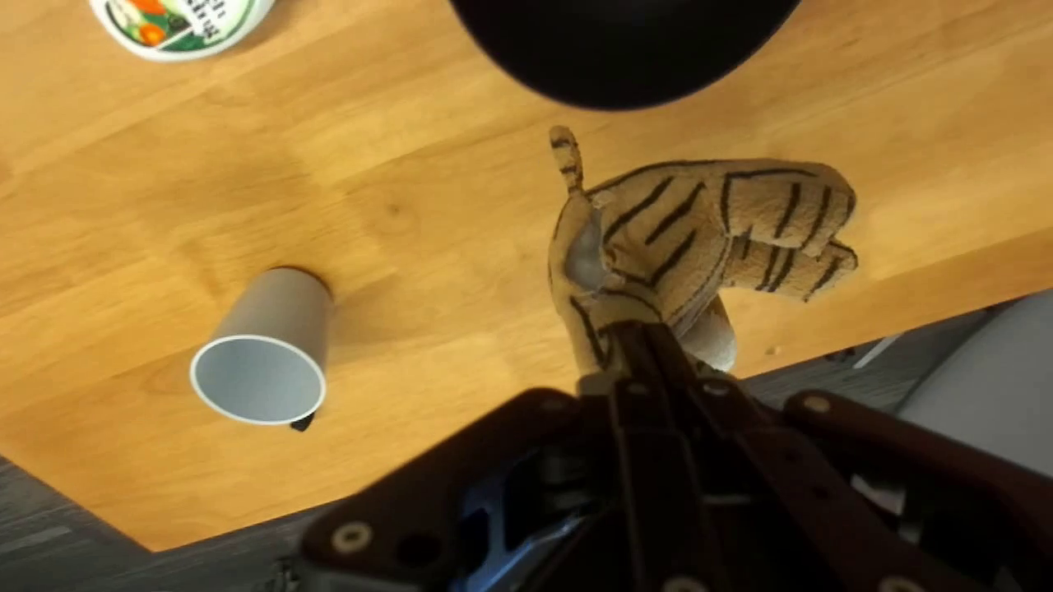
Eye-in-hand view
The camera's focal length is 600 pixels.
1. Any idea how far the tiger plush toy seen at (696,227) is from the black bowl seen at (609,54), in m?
0.161
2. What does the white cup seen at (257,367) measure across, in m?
0.075
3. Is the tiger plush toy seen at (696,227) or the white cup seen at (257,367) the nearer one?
tiger plush toy
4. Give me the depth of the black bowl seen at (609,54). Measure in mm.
309
